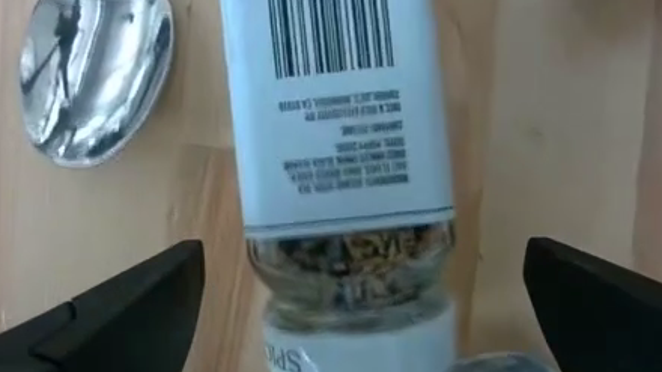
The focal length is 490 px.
Report the depth value at the spice jar at (333, 124).
Answer:
9.1 centimetres
depth of the spot at pixel (59, 268) relative to the spot at pixel (631, 289), how much more
Answer:
5.6 centimetres
Which is further into the scene, the spot at pixel (522, 326) or the spot at pixel (367, 157)?
Answer:
the spot at pixel (522, 326)
Compute the depth of the spot at pixel (17, 97) in camera coordinates.
Answer:
13.2 centimetres
Estimate the distance from the camera to the spot at pixel (459, 89).
Answer:
13.4 centimetres
